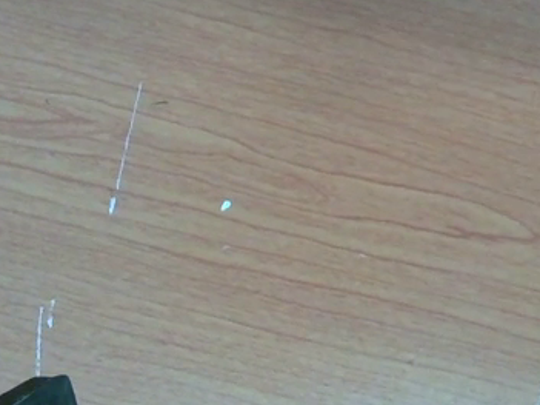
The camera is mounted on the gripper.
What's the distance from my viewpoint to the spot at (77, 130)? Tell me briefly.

Around 8.6 inches.

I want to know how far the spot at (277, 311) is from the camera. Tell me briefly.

The depth is 8.3 inches.

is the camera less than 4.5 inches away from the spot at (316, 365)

No

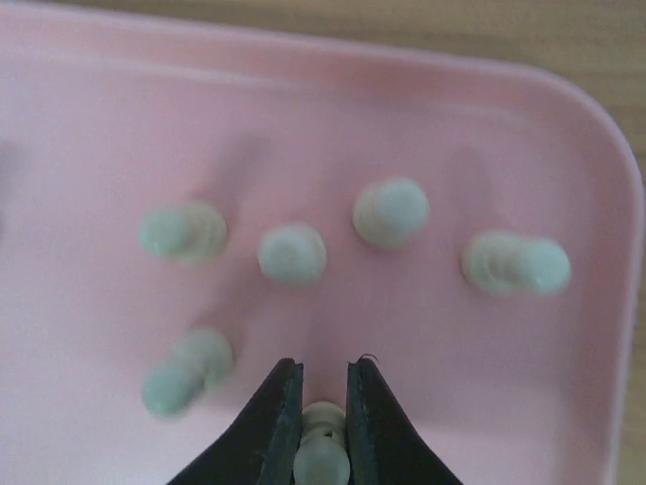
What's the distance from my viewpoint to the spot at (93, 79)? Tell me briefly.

Around 4.1 inches.

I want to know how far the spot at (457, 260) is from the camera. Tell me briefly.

The depth is 4.1 inches.

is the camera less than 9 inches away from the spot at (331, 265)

Yes

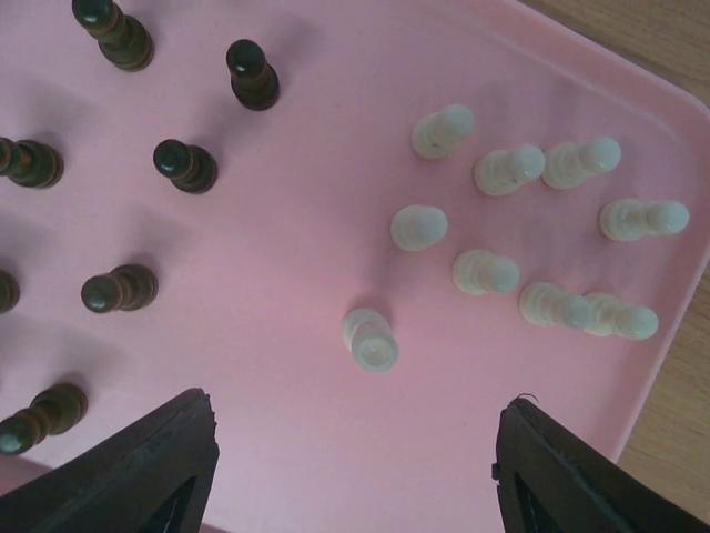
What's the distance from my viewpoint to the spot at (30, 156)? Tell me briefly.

Around 5.1 inches.

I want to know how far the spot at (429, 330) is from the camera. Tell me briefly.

The depth is 6.2 inches.

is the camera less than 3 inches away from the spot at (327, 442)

No

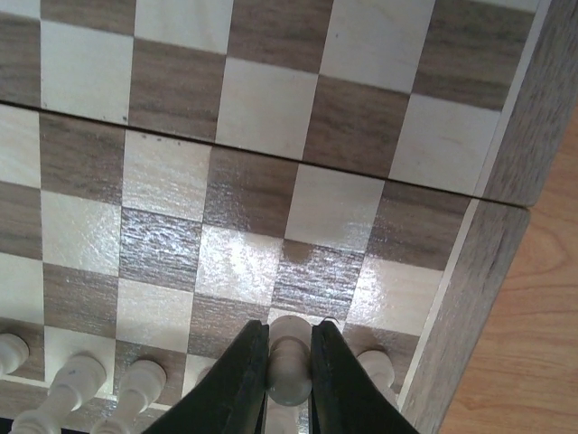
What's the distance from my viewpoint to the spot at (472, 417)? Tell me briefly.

Around 7.2 inches.

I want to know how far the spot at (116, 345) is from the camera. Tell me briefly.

The depth is 5.9 inches.

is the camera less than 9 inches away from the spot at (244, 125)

Yes

